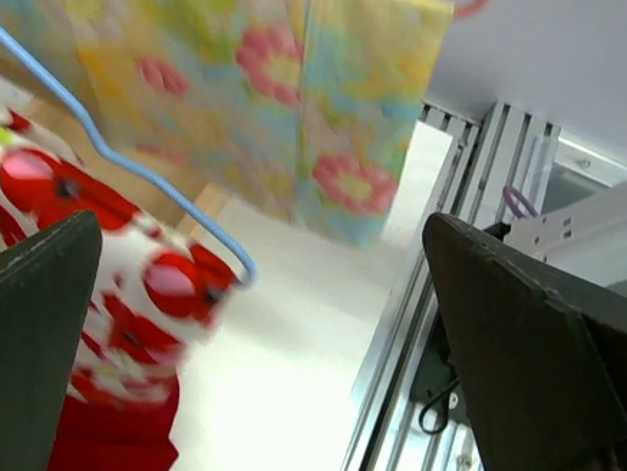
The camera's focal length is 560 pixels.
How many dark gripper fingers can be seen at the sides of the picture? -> Two.
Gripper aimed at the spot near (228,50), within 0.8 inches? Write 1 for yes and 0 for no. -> 0
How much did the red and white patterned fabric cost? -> The photo can't show what the fabric cost.
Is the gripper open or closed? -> Open.
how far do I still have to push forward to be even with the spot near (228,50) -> About 4.9 inches.
